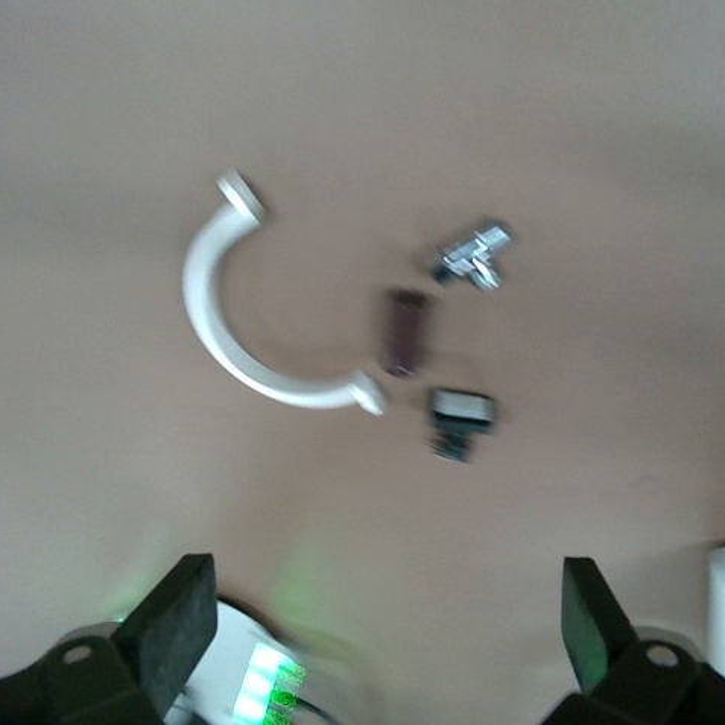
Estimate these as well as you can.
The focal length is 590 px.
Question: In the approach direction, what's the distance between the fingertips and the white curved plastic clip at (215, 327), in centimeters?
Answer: 29.1 centimeters

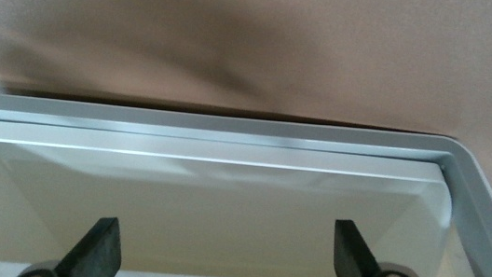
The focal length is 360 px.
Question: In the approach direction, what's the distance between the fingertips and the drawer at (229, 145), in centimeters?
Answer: 2.8 centimeters

